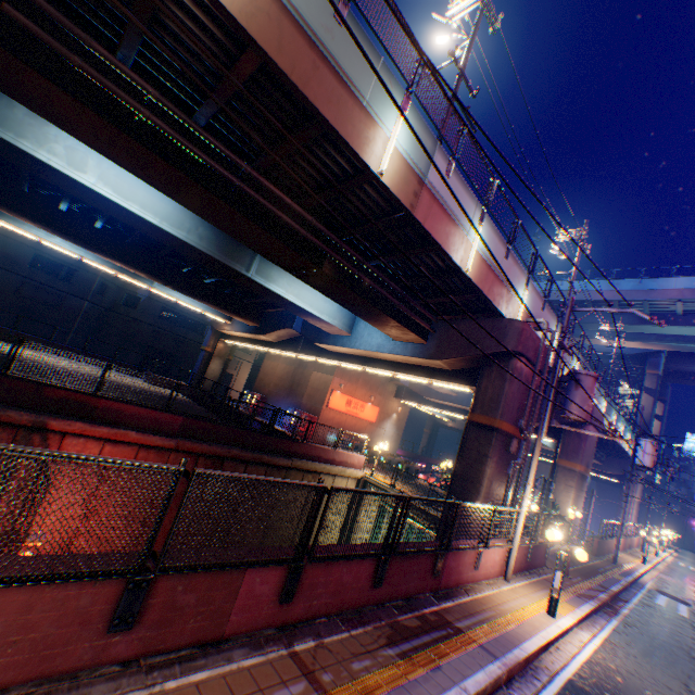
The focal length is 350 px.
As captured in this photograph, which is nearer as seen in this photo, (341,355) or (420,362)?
(420,362)

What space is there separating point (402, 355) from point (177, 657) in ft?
48.4

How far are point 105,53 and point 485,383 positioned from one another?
607 inches

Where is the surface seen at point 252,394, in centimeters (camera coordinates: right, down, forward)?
(-1017, 506, 3719)

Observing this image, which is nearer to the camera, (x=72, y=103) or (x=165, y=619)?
(x=165, y=619)

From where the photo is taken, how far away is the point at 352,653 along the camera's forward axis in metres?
5.37

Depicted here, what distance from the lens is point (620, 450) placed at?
4047cm

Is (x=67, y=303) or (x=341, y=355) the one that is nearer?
(x=341, y=355)

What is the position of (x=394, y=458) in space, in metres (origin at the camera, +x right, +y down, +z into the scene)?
(3.76, 8.85, 27.64)

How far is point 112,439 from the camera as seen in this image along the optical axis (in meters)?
12.7

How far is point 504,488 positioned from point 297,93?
49.8ft

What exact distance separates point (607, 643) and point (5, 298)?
160 ft

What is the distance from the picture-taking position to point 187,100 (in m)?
8.57

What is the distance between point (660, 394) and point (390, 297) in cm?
6579

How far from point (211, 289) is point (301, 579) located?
79.0 ft

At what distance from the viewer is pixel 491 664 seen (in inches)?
249

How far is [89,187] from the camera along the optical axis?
12.0m

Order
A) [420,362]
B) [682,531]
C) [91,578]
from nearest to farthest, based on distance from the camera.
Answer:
[91,578]
[420,362]
[682,531]

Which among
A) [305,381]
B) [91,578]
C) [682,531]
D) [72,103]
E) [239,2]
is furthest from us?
[682,531]

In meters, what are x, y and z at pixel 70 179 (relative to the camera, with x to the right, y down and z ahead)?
(-9.50, -5.74, 11.90)

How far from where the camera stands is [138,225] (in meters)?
14.2

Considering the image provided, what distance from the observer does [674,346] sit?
41438mm

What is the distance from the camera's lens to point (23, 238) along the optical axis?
34.2 metres
